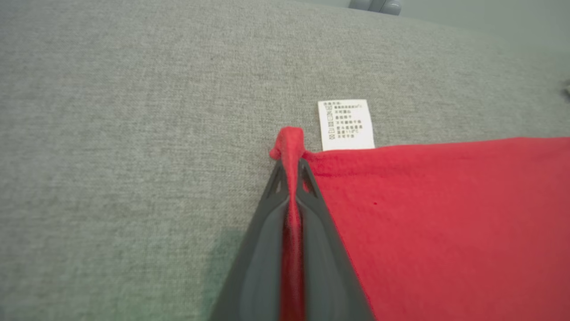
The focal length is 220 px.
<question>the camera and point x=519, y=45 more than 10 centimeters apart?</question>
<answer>yes</answer>
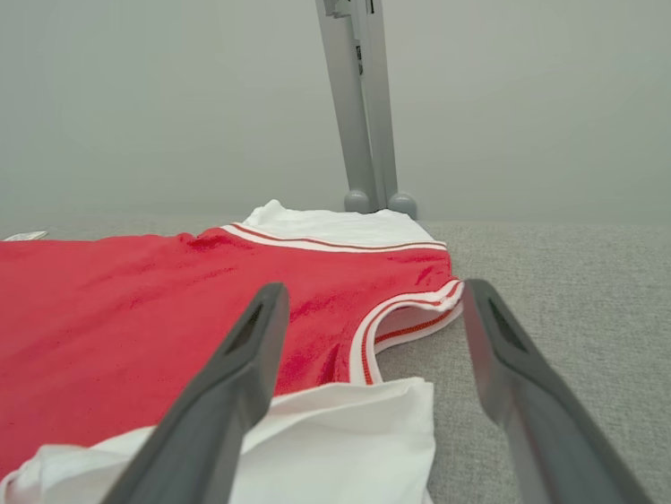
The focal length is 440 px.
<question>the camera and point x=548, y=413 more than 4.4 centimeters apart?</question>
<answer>yes</answer>
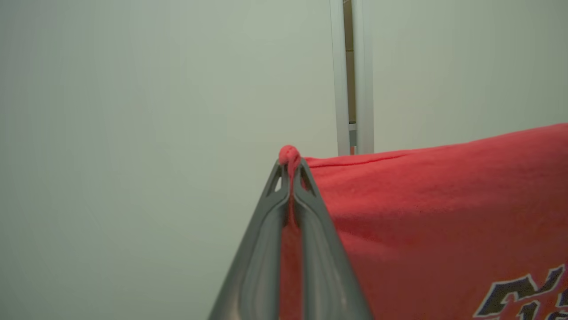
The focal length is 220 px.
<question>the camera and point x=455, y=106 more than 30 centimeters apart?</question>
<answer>yes</answer>
